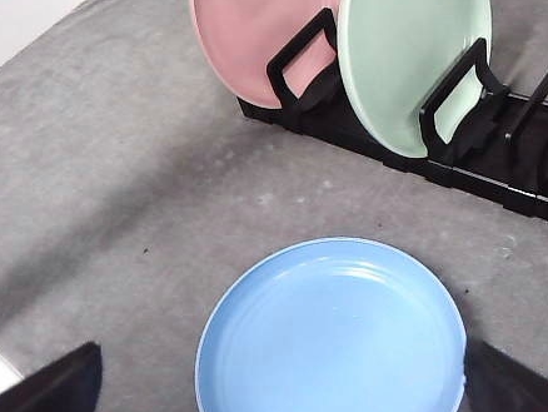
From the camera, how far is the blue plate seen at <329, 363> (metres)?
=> 0.418
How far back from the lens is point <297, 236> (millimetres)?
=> 514
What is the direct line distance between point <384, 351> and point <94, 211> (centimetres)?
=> 35.3
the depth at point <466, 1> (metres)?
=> 0.520
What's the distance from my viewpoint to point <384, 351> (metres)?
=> 0.412
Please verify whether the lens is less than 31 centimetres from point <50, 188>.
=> Nope.
